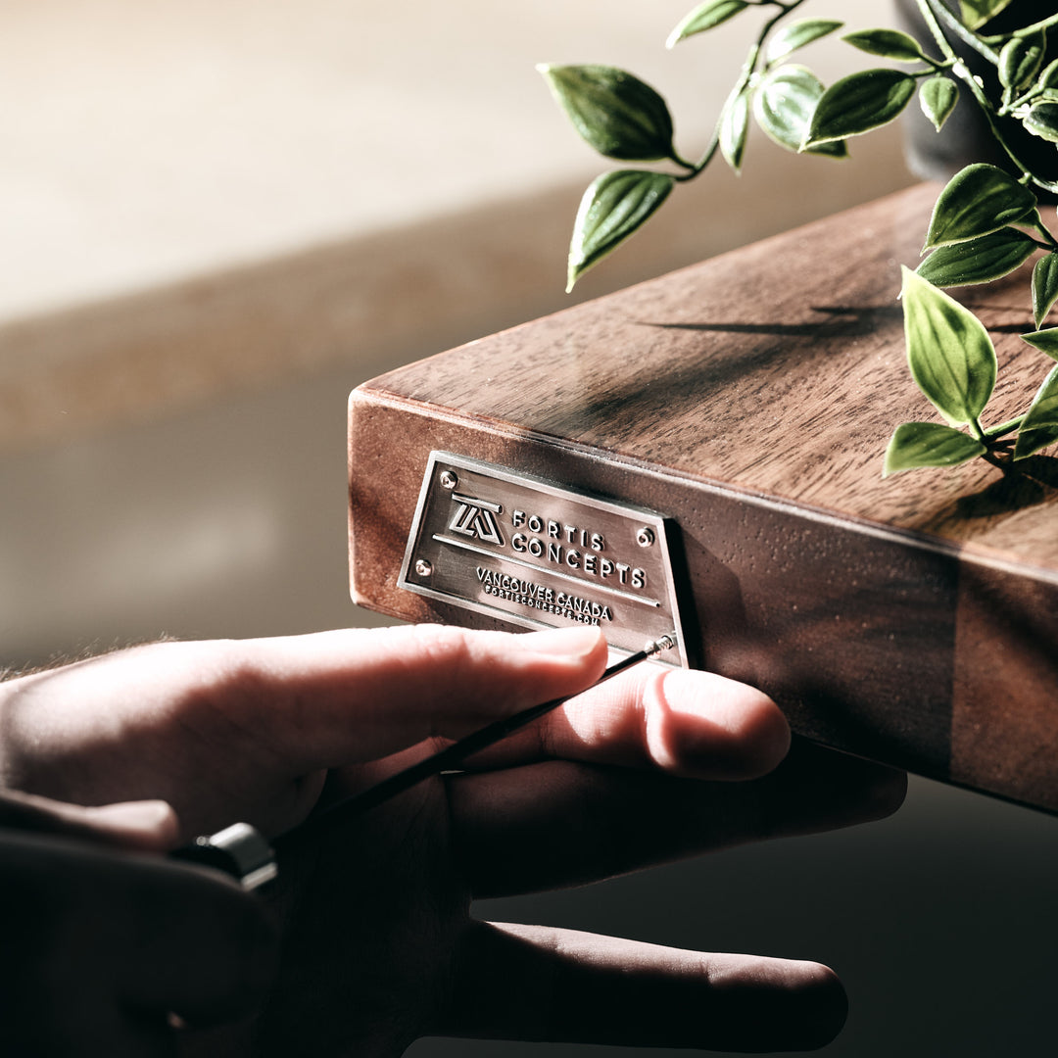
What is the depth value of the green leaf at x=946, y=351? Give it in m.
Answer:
About 0.367 meters from the camera.
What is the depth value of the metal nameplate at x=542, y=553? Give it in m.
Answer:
About 0.402 meters from the camera.
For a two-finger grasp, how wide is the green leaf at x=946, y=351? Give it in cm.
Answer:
The green leaf at x=946, y=351: about 1.6 centimeters.
